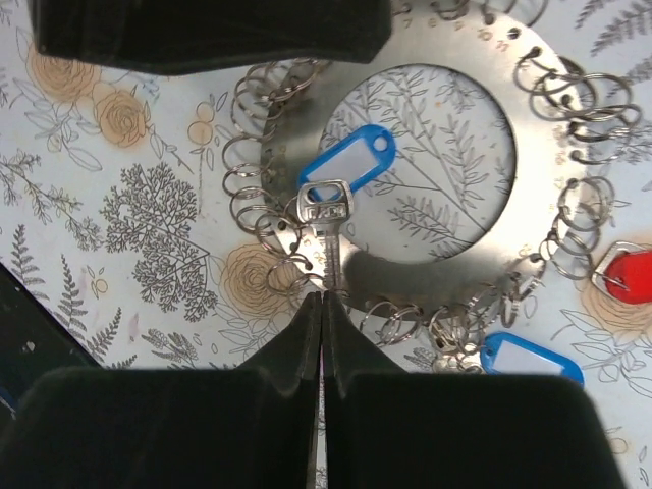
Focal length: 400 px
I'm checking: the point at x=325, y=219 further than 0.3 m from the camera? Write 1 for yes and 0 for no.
0

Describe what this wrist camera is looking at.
A flat metal ring with many small wire rings threaded around its edge lies on a white surface printed with flowers and leaves. A key and some coloured tags are attached to it. Black gripper parts show at the bottom of the view, and another dark object reaches in at the top.

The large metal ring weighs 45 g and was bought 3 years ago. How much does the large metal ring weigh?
45 g.

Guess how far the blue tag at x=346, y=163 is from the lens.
~0.184 m

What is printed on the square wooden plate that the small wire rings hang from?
The plate the small rings hang from is a round metal ring, not a square wooden one.

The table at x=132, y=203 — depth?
~0.206 m

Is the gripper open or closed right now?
Closed.

